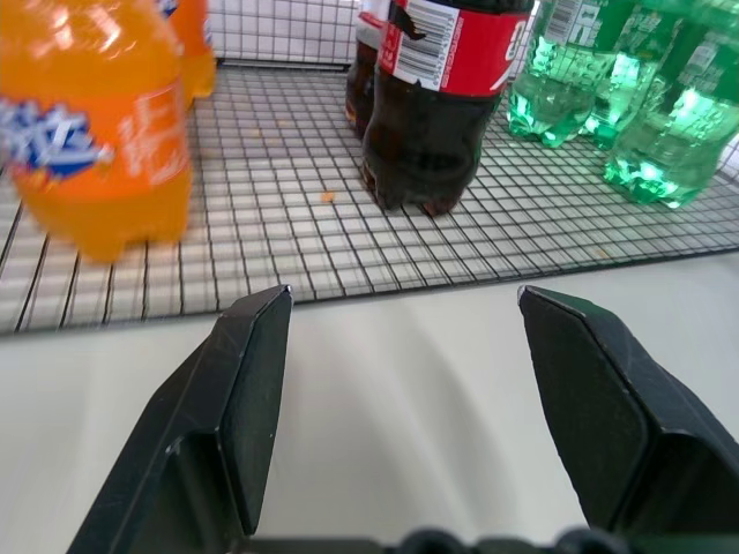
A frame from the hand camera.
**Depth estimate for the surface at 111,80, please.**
About 14cm.

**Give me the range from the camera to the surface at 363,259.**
Estimated at 22cm.

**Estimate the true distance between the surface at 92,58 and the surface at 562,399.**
Best guess: 16cm.

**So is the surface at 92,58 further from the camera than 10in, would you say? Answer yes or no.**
no

